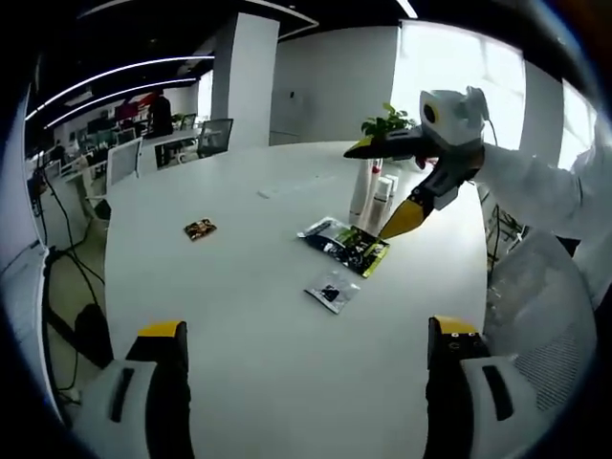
### how far between the potted plant at [386, 122] and the spot at [459, 98]
Answer in m. Leave out the unit.
1.007

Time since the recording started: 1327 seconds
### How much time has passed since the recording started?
1327 seconds have passed since the recording started.

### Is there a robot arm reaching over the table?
Yes, a robot arm is reaching over the table from the right.

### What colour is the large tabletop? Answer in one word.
White

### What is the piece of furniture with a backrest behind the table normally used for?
It is a chair, normally used for sitting on.

